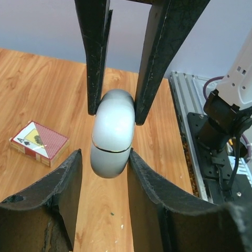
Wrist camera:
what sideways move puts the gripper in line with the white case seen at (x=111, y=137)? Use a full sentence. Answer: The TCP must translate sideways to align with the white case seen at (x=111, y=137), by 0.4 cm to the right.
